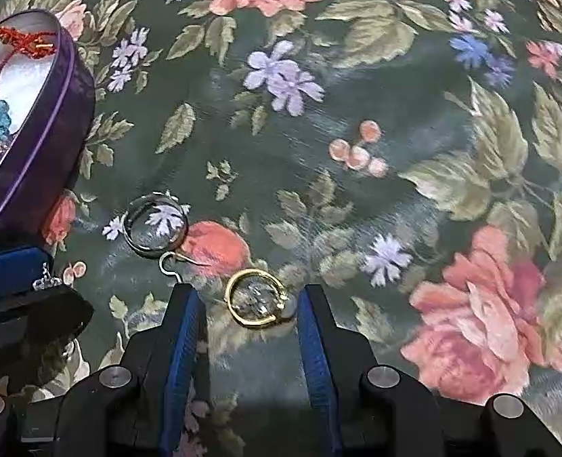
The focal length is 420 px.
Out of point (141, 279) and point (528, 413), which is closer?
point (528, 413)

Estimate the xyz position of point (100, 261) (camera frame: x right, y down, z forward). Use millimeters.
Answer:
(-60, 12, 131)

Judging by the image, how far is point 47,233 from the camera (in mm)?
134

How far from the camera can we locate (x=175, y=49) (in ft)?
0.484

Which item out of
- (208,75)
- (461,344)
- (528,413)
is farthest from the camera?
(208,75)

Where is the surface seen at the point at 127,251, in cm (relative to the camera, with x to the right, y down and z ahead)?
(-5.1, 0.8, 13.4)

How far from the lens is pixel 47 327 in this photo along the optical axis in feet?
0.353

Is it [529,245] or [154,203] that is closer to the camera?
[529,245]

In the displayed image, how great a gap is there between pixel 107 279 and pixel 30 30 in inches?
4.38

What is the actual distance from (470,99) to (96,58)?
0.157 meters

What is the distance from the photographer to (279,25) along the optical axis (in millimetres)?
137

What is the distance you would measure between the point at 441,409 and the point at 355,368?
21 mm

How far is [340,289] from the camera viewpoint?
0.421ft

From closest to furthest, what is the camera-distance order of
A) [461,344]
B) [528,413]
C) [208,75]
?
[528,413]
[461,344]
[208,75]

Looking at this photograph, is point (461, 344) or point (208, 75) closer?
point (461, 344)

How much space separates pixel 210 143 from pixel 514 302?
0.115 m

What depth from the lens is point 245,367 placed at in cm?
11.8

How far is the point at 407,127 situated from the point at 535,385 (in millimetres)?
91

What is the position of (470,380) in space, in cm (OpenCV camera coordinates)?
(5.8, 4.6, 11.2)

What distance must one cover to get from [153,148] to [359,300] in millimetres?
88

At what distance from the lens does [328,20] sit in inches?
5.46

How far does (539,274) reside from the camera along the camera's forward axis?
0.118 metres

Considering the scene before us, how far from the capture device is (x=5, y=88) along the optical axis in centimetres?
13.3
